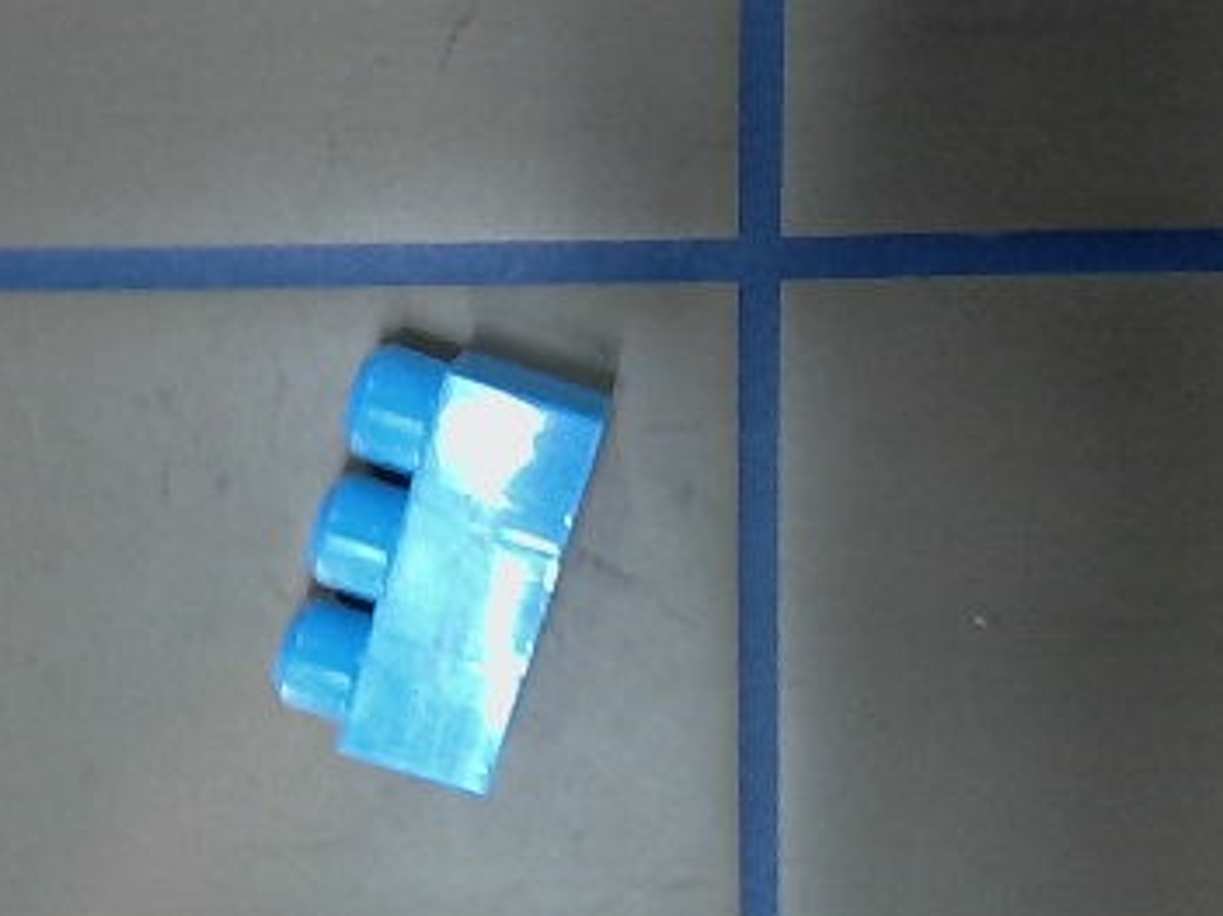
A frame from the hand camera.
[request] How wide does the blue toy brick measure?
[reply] 5.8 cm.
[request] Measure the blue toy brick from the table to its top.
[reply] 3.0 cm.
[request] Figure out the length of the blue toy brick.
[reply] 9.9 cm.
